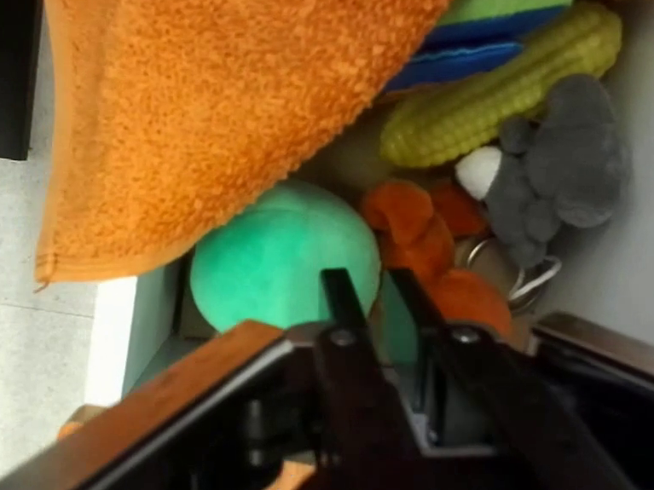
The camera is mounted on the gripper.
point x=311, y=366/point x=555, y=154 closer to camera = point x=311, y=366
depth of point x=621, y=127 = 21.0 cm
which nearer point x=34, y=125 vs point x=146, y=108 = point x=146, y=108
range to point x=129, y=435 = 9.4 cm
estimated 3D distance, point x=311, y=366 to point x=141, y=425 = 3.9 cm
point x=141, y=425 distance to camera = 9.6 cm
point x=129, y=435 distance from point x=146, y=108 = 9.9 cm
